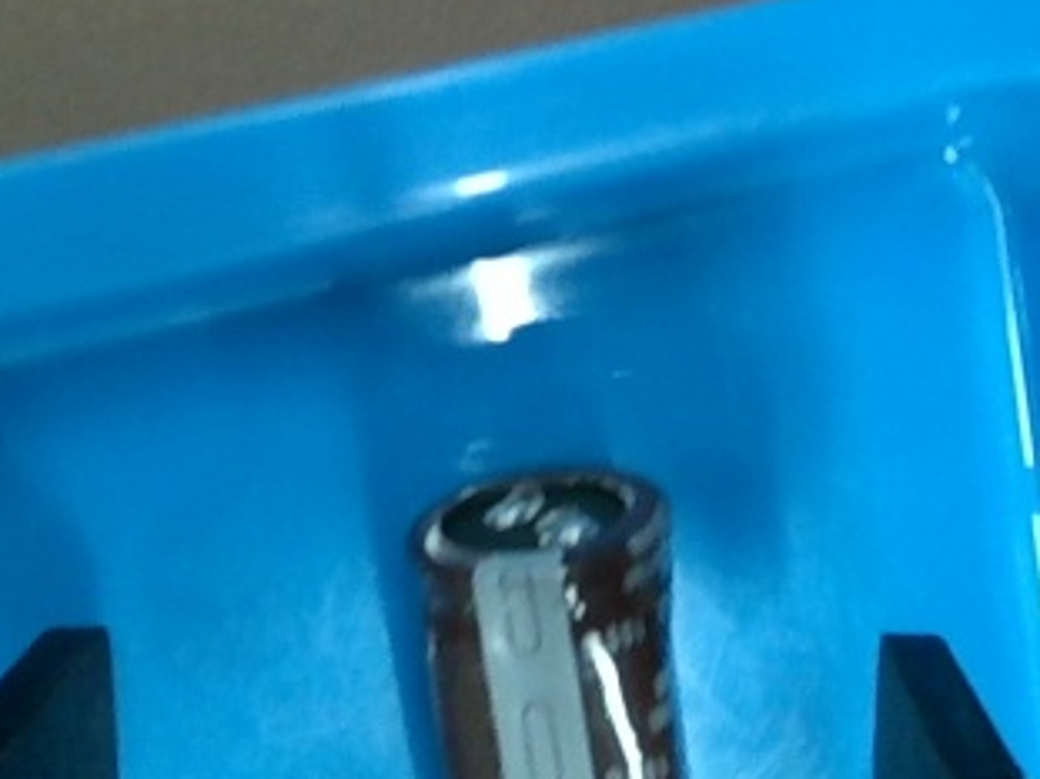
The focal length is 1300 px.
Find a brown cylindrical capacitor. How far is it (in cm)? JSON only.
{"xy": [546, 563], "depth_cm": 13.4}
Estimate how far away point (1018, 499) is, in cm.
17.8
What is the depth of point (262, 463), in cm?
15.4
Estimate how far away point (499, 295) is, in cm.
15.7
